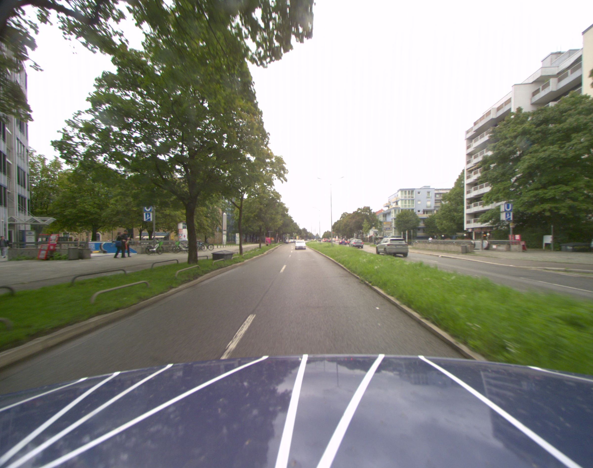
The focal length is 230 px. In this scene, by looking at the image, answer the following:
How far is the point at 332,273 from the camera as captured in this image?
9.95 meters

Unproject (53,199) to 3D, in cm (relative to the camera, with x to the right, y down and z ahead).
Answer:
(-3752, -524, 3688)

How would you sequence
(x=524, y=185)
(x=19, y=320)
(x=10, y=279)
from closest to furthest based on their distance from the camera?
1. (x=19, y=320)
2. (x=10, y=279)
3. (x=524, y=185)

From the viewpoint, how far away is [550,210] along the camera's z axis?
2101cm

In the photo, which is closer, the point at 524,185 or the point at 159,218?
the point at 524,185

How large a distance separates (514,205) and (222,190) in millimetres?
25844

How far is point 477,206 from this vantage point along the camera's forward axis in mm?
37647

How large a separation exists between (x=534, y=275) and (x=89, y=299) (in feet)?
49.8

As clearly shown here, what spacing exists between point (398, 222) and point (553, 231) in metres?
44.2

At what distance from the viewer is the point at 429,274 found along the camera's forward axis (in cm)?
703

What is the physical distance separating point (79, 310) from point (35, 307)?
56.4 inches

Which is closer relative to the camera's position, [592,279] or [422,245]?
[592,279]

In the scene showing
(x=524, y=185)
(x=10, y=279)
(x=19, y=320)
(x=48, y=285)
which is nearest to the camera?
(x=19, y=320)

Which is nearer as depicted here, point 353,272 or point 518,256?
point 353,272

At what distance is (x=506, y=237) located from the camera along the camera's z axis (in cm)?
2396

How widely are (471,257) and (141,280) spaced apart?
20.4 metres

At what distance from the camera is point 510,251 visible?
1761 cm

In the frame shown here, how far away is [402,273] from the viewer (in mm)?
7678

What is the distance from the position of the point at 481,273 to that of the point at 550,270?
412cm

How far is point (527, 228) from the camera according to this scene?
70.5ft

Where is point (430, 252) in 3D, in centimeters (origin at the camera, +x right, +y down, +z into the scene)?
(1330, 179, 2164)

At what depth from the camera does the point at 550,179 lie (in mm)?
20008

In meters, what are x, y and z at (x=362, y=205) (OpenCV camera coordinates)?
(22.77, -9.79, 76.67)
